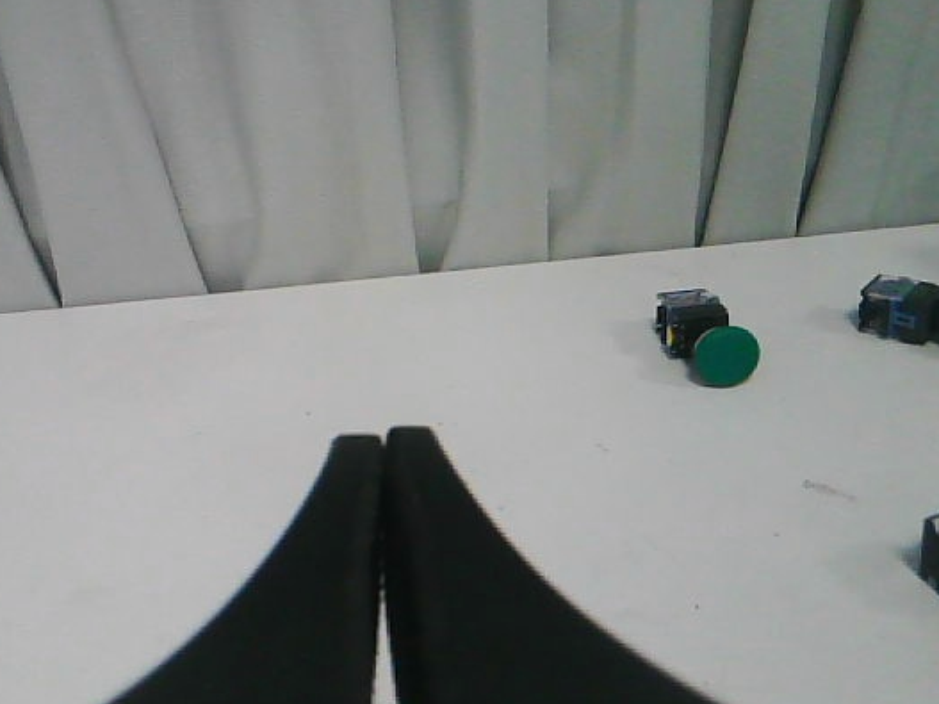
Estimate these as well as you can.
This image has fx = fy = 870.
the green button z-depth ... 20.3 inches
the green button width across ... 1.4 inches
